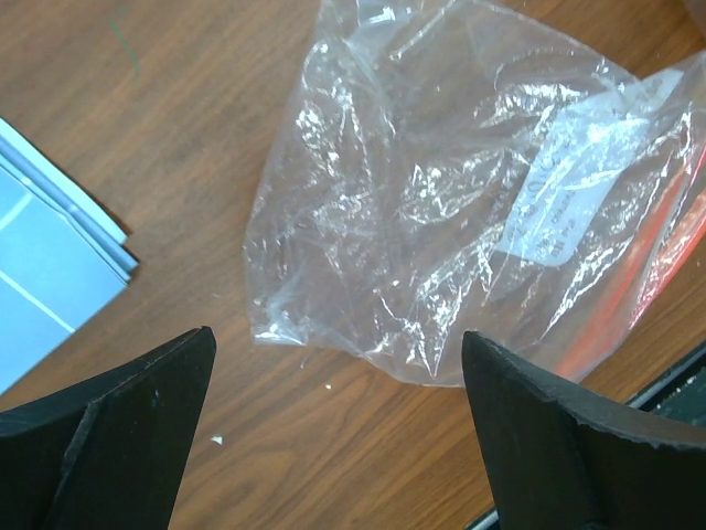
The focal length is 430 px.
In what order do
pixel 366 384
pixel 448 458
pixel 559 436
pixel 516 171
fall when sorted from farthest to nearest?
pixel 448 458 → pixel 366 384 → pixel 516 171 → pixel 559 436

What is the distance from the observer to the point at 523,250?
1.000 feet

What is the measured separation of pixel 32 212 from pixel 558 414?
0.283 metres

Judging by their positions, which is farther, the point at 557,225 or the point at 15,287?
the point at 557,225

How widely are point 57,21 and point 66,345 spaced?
18.6cm

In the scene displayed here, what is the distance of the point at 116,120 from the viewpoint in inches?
9.53

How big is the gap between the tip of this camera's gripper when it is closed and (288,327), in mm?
152

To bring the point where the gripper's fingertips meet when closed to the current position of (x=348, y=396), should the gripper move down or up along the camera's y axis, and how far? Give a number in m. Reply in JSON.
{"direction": "down", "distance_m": 0.070}

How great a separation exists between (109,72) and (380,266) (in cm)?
19.5

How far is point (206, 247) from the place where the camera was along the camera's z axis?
270mm

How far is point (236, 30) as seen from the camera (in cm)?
24.1

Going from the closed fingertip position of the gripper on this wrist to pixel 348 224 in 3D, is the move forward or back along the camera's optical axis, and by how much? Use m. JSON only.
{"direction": "forward", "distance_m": 0.135}

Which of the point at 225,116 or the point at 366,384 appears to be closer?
the point at 225,116

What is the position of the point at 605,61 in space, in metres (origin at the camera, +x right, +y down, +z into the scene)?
(0.163, -0.138, 0.282)

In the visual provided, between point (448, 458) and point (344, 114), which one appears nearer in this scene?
point (344, 114)

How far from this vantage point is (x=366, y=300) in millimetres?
300

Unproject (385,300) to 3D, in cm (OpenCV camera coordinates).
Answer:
(1.8, 2.3, 30.2)

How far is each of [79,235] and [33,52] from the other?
0.099m

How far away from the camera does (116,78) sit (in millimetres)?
236

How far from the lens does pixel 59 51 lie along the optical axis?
0.228 m

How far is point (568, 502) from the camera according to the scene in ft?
0.248

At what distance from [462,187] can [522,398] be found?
214mm

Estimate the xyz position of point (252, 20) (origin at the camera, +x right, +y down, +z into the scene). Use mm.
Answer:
(-61, -140, 241)

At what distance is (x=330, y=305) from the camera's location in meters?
0.296

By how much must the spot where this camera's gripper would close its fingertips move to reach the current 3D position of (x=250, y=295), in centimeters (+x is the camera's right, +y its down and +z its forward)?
(-6.4, -0.7, 13.5)

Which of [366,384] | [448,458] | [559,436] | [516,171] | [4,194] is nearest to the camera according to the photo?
[559,436]

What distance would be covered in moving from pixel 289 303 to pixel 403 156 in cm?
12.2
